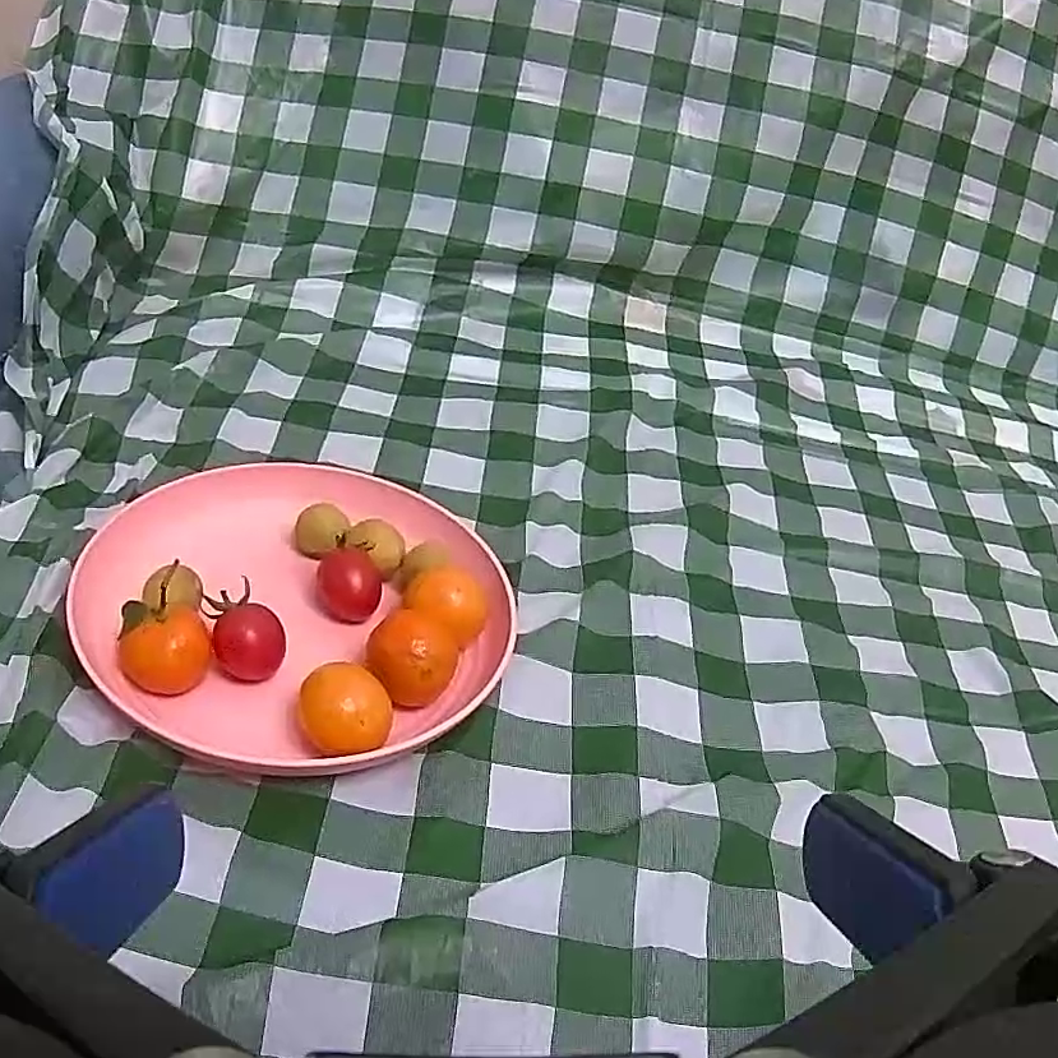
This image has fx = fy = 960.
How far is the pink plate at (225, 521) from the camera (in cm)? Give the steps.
Physical size ≈ 19.6 cm
Edge pixels: (68, 618), (514, 618)
Apparent size = 514 − 68 = 446 px
Depth = focal length × physical size / apparent size = 960 × 19.6 / 446 = 42.2 cm
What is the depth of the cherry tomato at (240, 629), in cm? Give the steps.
Physical size ≈ 3.9 cm
Edge pixels: (221, 597), (269, 677)
Apparent size = √((269 − 221)² + (677 − 597)²) = 93 px
Depth = focal length × physical size / apparent size = 960 × 3.9 / 93 = 40.3 cm
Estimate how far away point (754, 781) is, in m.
0.39
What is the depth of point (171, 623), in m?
0.37
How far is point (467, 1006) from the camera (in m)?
0.29
